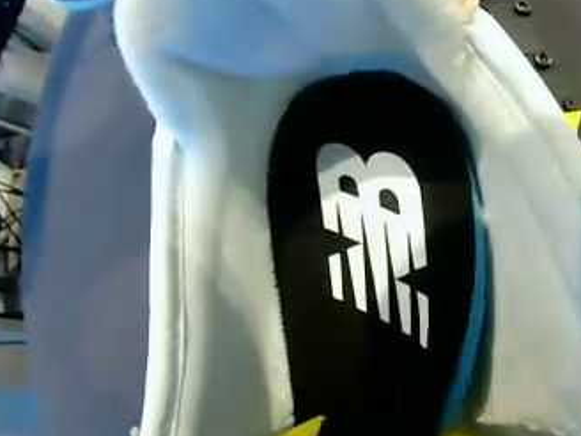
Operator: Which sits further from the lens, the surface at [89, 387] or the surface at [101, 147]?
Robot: the surface at [101, 147]
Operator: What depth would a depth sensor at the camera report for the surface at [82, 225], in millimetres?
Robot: approx. 242 mm
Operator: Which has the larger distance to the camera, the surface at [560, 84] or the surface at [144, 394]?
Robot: the surface at [144, 394]
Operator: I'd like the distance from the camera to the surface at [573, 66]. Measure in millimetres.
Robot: approx. 114 mm
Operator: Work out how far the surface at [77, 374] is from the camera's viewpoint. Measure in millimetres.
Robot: approx. 221 mm
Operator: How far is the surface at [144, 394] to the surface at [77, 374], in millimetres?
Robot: approx. 83 mm
